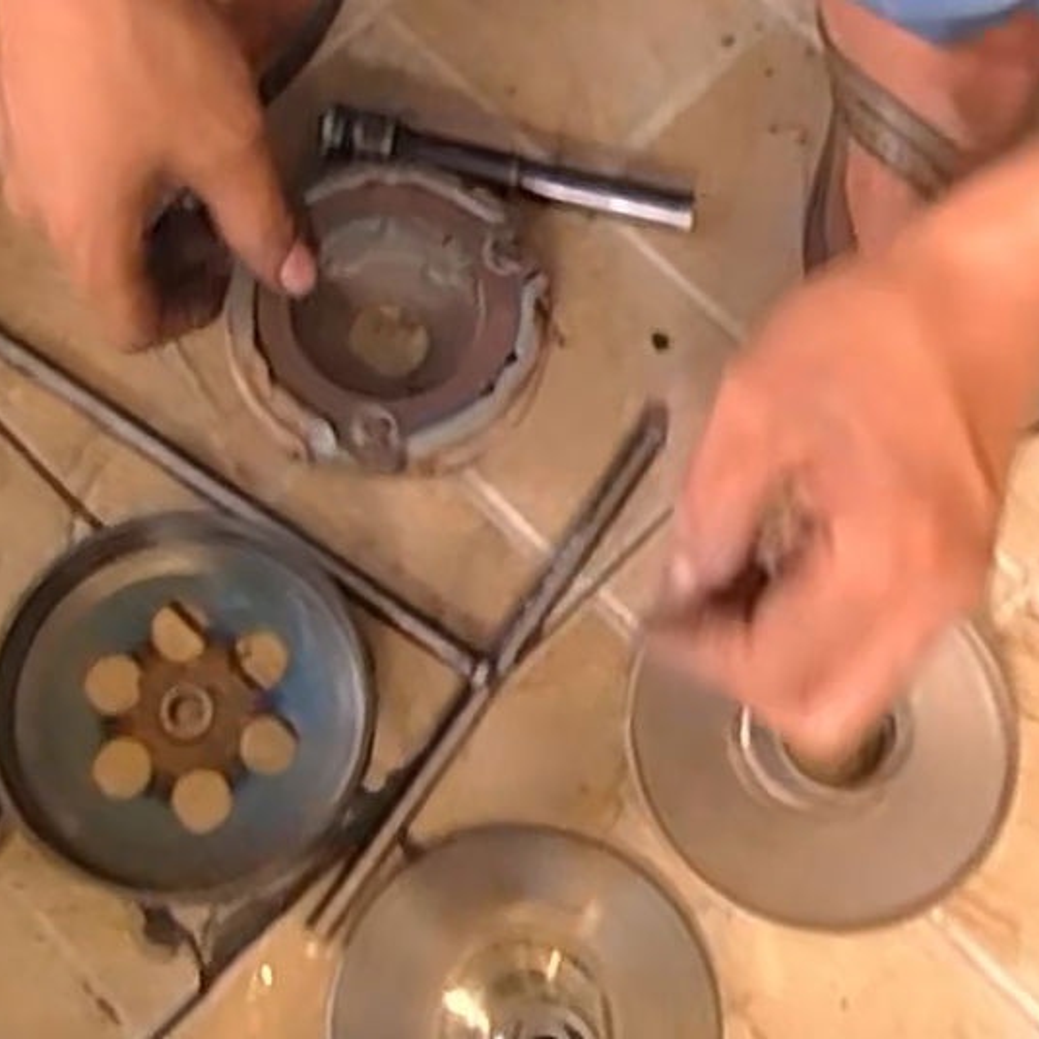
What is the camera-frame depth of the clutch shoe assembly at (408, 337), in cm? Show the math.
Edges: (225, 319), (547, 319)
Physical size across the view ≈ 10.7 cm
Apparent size = 547 - 225 = 322 px
Focal length ≈ 1460 px
Distance = focal length · physical size / apparent size = 1460 · 10.7 / 322 = 48.5 cm
